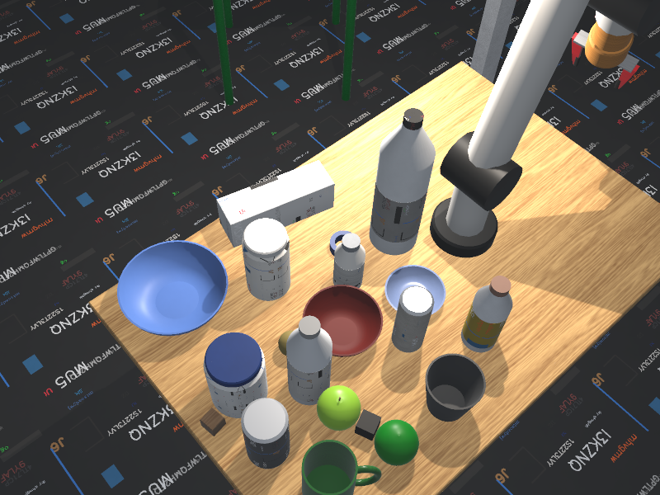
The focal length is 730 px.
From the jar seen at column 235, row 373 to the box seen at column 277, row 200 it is 0.36 m.
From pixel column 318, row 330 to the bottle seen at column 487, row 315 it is 0.28 m.
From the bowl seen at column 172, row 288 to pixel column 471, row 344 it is 0.52 m.
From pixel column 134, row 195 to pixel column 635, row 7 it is 1.54 m.
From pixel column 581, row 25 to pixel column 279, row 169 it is 1.28 m.
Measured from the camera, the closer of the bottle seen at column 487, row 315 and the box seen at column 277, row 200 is the bottle.
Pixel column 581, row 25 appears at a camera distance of 2.64 m.
